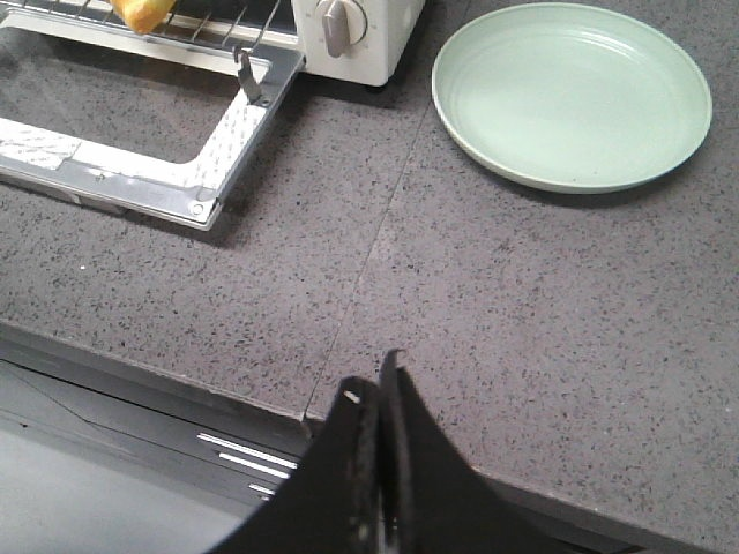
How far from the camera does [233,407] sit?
34.2cm

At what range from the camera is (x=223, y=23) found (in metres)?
0.44

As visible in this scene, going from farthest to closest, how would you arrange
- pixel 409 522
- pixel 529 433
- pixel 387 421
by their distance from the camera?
1. pixel 529 433
2. pixel 387 421
3. pixel 409 522

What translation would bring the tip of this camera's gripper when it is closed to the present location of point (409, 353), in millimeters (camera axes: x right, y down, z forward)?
(23, 21, 220)

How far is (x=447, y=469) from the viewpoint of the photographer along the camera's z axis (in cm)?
7.9

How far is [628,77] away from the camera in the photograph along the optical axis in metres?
0.45

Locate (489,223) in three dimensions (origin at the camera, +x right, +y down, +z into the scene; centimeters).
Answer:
(8.3, -2.7, 38.5)

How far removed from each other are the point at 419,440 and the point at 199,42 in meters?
0.42

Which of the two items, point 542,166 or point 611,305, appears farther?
point 542,166

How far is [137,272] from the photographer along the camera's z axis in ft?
1.22

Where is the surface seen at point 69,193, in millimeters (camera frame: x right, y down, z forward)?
(-199, -47, 385)

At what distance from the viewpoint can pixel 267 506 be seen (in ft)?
0.23

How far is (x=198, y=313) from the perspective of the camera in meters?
0.35

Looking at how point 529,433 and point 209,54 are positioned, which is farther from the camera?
point 209,54

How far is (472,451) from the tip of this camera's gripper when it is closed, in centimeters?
20.7

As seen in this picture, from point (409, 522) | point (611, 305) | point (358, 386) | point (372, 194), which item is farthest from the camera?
point (372, 194)

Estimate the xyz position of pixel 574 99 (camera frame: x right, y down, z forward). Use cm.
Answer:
(15.9, -12.5, 43.8)

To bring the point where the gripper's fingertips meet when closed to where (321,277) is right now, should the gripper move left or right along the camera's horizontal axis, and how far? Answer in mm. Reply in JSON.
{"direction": "left", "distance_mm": 32}

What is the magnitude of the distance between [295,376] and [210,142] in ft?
0.56

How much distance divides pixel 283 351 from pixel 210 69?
0.728 feet

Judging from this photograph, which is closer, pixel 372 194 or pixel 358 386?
pixel 358 386

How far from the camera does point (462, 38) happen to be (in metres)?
0.45

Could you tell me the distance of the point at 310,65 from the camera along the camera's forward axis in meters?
0.42

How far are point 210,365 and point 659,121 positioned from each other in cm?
35.6

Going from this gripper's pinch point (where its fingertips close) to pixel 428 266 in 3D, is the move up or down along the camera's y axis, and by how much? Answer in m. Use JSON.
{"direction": "up", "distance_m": 0.030}

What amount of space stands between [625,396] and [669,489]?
0.05 m

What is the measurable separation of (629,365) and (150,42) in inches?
15.85
